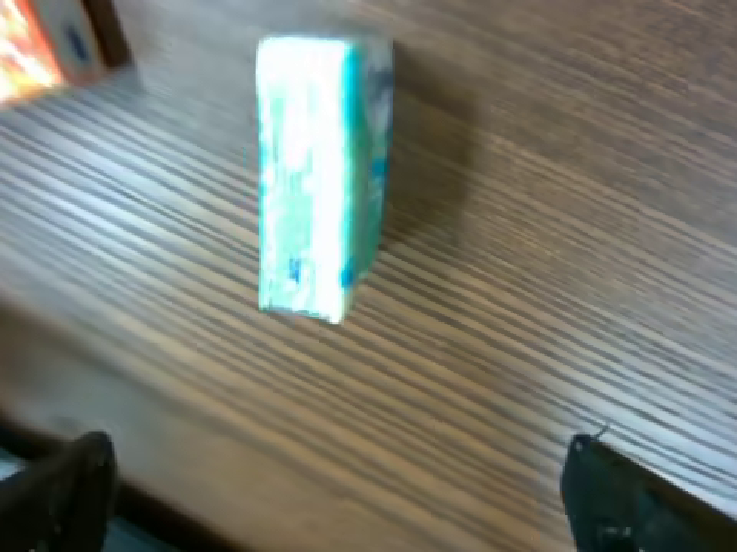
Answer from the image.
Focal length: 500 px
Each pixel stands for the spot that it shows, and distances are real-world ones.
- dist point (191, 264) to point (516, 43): 15 centimetres.
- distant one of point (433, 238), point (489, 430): Point (489, 430).
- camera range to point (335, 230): 13 centimetres.
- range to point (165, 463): 27 centimetres.
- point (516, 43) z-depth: 15 centimetres.
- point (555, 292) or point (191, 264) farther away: Point (191, 264).
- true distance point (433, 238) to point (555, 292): 5 centimetres.
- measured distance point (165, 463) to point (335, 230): 22 centimetres.
